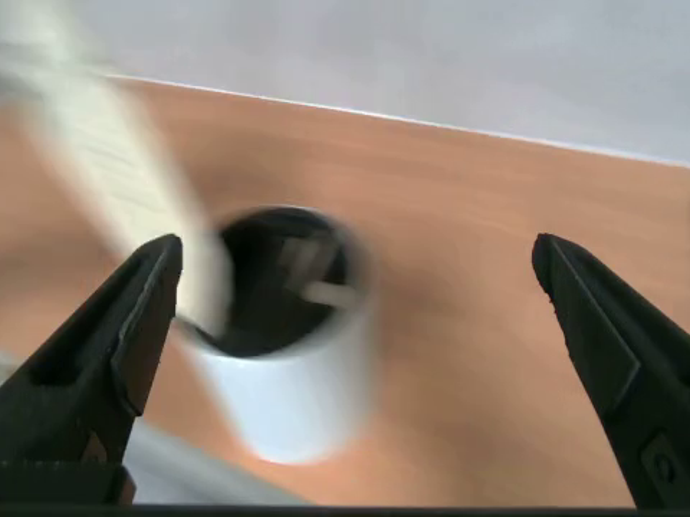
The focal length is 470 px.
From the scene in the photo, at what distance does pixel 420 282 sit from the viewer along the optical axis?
58.4 cm

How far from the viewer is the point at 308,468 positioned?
0.45 m

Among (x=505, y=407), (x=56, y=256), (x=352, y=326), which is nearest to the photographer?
(x=352, y=326)

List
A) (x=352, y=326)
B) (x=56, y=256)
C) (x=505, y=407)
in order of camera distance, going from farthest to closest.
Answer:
(x=56, y=256) → (x=505, y=407) → (x=352, y=326)

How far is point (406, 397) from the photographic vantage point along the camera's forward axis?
1.603 ft

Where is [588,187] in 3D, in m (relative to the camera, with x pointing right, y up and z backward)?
(0.337, 0.099, -0.664)

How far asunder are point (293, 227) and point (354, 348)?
0.357ft

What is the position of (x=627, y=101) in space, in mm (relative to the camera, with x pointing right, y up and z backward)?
(382, 213, -648)

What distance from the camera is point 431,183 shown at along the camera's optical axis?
0.70 meters

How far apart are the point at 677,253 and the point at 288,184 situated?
0.53m

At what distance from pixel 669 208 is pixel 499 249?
231 mm

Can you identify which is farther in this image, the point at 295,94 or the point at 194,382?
the point at 295,94

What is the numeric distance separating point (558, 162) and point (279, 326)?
0.56 meters

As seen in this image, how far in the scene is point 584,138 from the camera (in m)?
0.71

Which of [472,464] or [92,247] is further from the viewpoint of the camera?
[92,247]

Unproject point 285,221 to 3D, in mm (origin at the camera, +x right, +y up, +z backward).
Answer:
(-50, 30, -386)

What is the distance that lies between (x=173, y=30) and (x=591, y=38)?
68.8 cm

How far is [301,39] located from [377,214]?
333 millimetres

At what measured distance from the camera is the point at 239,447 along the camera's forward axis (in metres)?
0.47

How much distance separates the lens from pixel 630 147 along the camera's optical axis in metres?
0.69

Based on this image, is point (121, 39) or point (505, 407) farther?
point (121, 39)

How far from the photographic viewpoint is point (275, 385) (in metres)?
0.32

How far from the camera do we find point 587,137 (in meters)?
0.71
